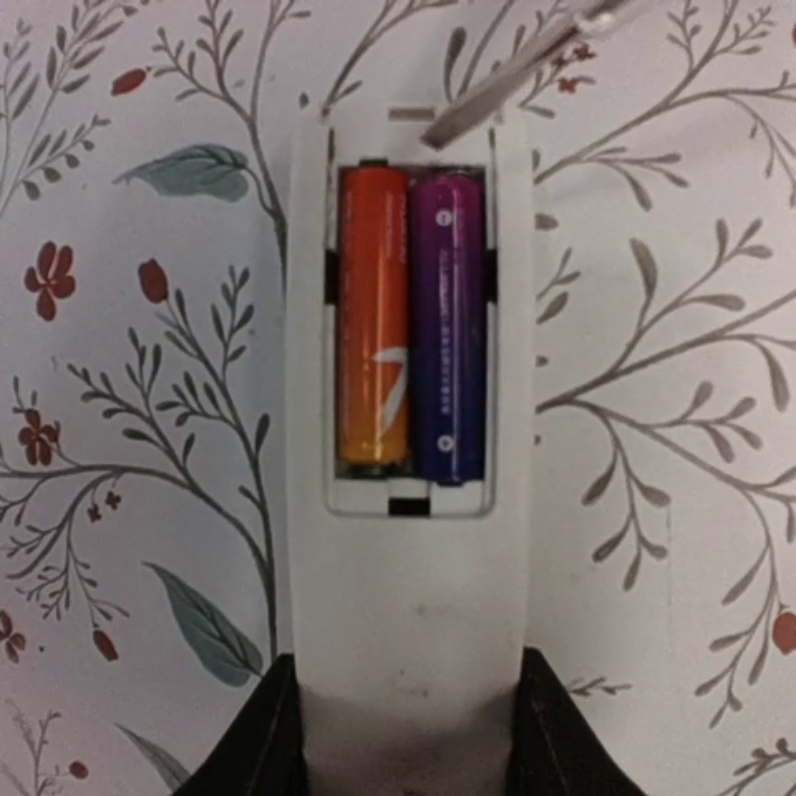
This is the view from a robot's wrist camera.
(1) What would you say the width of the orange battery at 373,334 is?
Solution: 0.010 meters
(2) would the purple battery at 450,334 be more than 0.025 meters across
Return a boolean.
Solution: False
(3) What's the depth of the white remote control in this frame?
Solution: 0.077 meters
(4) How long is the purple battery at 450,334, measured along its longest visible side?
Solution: 0.044 meters
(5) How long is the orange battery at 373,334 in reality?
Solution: 0.044 meters
